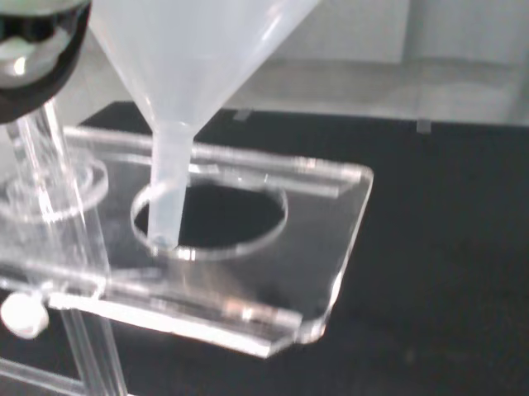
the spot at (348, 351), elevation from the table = 0 in
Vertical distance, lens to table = 10 in
